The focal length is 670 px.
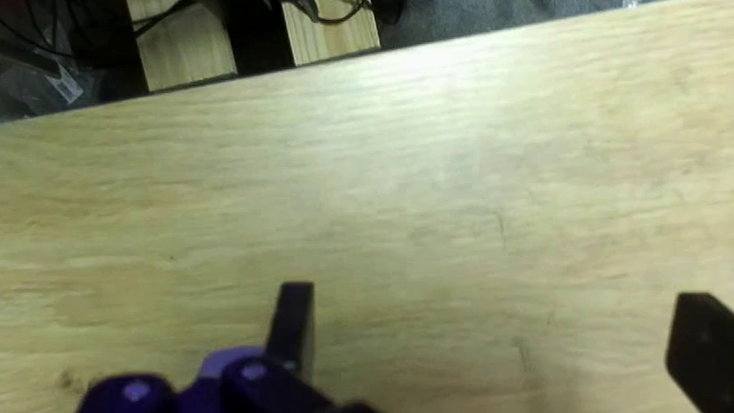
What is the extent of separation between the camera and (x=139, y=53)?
4.226ft

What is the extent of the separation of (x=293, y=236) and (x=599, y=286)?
5.46 inches

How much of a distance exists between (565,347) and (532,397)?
2.7cm

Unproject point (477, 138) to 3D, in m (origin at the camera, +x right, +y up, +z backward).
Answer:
(0.048, 0.029, -0.295)

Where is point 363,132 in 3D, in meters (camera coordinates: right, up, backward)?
(-0.002, 0.032, -0.294)

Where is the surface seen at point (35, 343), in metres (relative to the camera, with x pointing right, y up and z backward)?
(-0.151, -0.062, -0.298)

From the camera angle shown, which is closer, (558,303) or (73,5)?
(558,303)

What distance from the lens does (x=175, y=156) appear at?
294mm

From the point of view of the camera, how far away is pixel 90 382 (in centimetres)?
29.9

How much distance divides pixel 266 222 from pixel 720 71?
8.13 inches

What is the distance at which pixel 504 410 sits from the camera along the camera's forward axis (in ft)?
0.991

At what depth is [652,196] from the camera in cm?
29.6

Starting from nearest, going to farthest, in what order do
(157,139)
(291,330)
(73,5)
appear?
(291,330) < (157,139) < (73,5)

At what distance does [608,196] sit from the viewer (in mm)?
296

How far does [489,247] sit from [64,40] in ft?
3.997

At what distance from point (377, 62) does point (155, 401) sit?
0.213m

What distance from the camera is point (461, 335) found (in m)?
0.300

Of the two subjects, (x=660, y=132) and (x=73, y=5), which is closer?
(x=660, y=132)

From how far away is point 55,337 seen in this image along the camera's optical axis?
0.298m

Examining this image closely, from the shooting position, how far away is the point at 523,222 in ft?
0.974

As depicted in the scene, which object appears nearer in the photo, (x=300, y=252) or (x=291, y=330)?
(x=291, y=330)

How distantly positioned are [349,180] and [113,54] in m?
1.147

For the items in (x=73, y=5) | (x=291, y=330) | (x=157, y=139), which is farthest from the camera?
(x=73, y=5)
